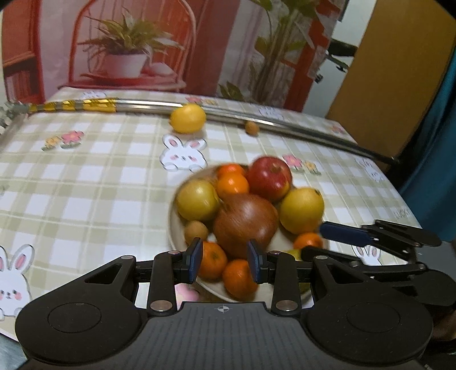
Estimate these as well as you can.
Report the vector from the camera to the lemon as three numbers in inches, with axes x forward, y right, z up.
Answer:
(12.9, -2.2, 4.7)
